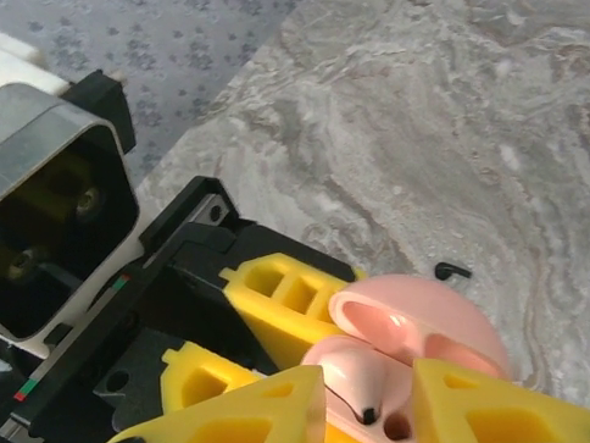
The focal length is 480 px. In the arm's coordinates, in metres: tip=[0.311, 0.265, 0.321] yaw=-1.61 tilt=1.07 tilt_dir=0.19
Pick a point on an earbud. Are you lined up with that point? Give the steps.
Earbud: at (354, 372)
Going straight down, the gripper lands at: (410, 403)
Error right in the image ≈ -0.011 m
Error up in the image ≈ 0.007 m
Image right, in the arm's axes = (cos(yaw), sin(yaw)) = (cos(-1.61), sin(-1.61)) = (-0.039, -0.999)
Image up, in the arm's axes = (-sin(yaw), cos(yaw)) = (0.999, -0.039)
Move = error right × image right + error up × image up = -0.011 × (-0.039, -0.999) + 0.007 × (0.999, -0.039) = (0.007, 0.011) m
Goal = tip + move = (0.311, 0.265) + (0.007, 0.011) = (0.318, 0.276) m
Length of the move = √(0.007² + 0.011²) = 0.013 m
Lined up (within 0.02 m)? 0.013 < 0.02, so yes
